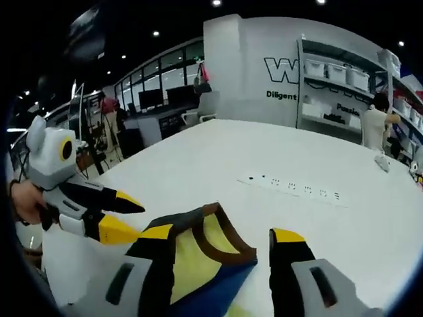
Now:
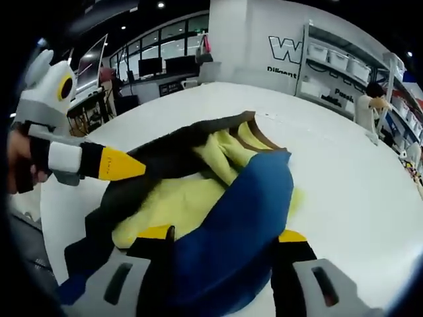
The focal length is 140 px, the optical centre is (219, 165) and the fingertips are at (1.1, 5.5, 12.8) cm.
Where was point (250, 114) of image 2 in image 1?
[211, 207]
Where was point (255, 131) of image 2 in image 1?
[224, 222]
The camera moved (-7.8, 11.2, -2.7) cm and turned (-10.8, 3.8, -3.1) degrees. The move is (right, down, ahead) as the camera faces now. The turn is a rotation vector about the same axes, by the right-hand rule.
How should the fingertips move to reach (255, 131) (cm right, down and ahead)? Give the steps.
Same point in image 1: (224, 222)
Lens distortion: too large to triangulate
Depth ~ 26.9 cm
Right of the camera ~ 7.2 cm
Down from the camera ~ -6.9 cm
Offset = (right, down, depth) - fingertips = (7.2, -6.9, 26.9) - (1.1, 5.5, 12.8) = (6.1, -12.4, 14.1) cm
Between the fingers? no
